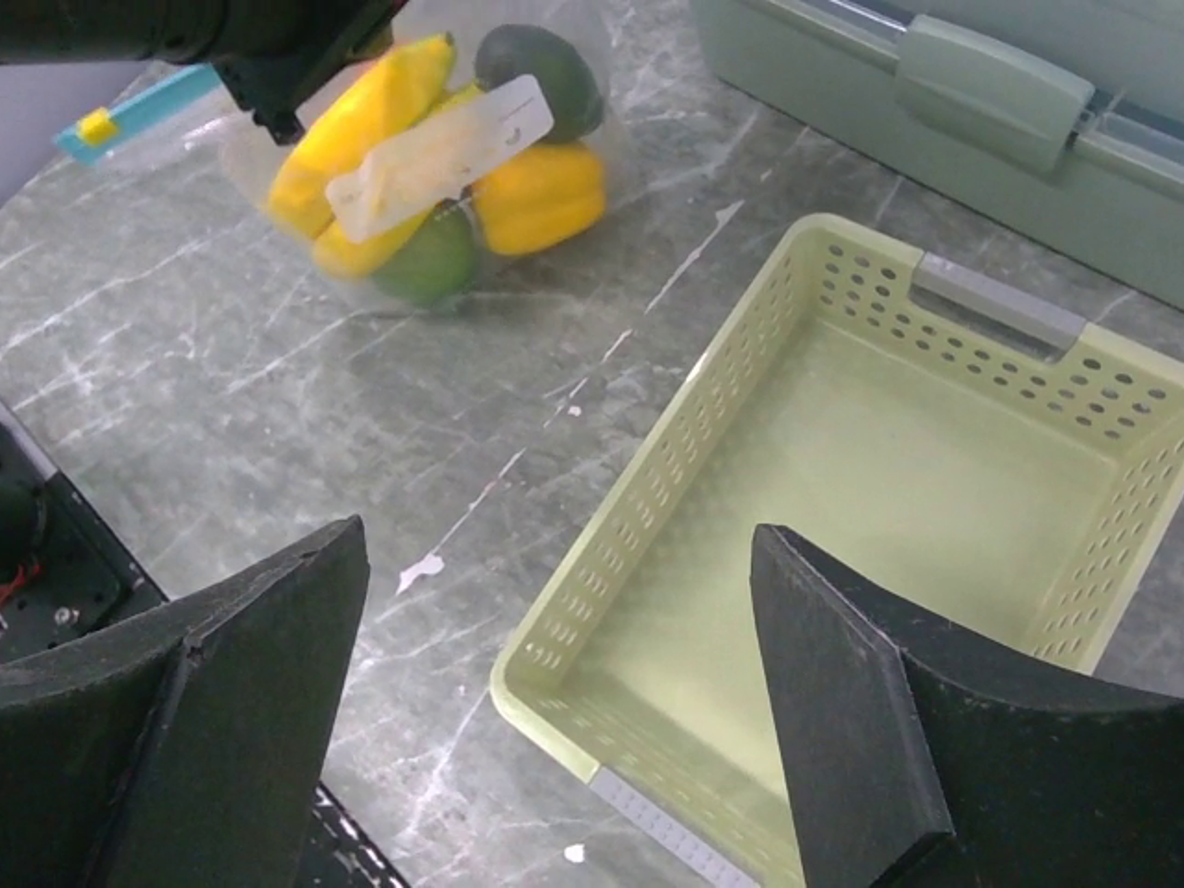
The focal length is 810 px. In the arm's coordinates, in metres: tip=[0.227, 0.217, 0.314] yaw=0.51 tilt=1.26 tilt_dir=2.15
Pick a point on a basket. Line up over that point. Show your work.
Basket: pixel (911, 415)
Spot straight below the gripper: (702, 682)
Offset right in the image ≈ 0.124 m
Offset up in the image ≈ 0.142 m
Image right, in the arm's axes = (cos(yaw), sin(yaw)) = (cos(0.51), sin(0.51)) = (0.873, 0.488)
Image up, in the arm's axes = (-sin(yaw), cos(yaw)) = (-0.488, 0.873)
Move = offset right × image right + offset up × image up = 0.124 × (0.873, 0.488) + 0.142 × (-0.488, 0.873) = (0.039, 0.184) m
Goal = tip + move = (0.227, 0.217) + (0.039, 0.184) = (0.266, 0.401) m
Distance to move = √(0.039² + 0.184²) = 0.188 m
Lined up before moving (within 0.02 m)? 0.188 ≥ 0.02, so no
